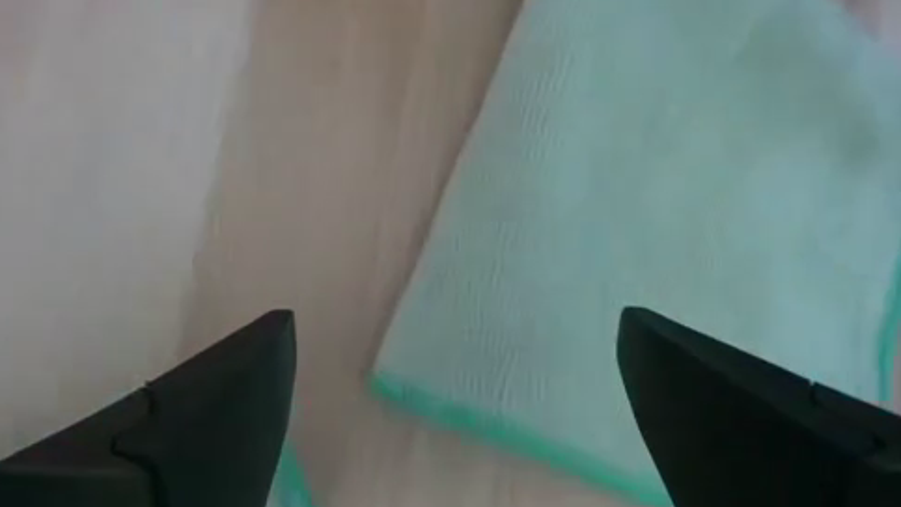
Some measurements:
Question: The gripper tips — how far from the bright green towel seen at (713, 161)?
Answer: 6.1 inches

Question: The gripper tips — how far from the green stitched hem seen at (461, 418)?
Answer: 2.9 inches

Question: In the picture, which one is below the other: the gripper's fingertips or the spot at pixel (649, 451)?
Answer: the spot at pixel (649, 451)

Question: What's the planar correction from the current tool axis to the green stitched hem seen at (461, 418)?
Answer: 0.2 inches to the right; 2.1 inches down

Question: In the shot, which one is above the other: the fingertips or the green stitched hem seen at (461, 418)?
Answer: the fingertips

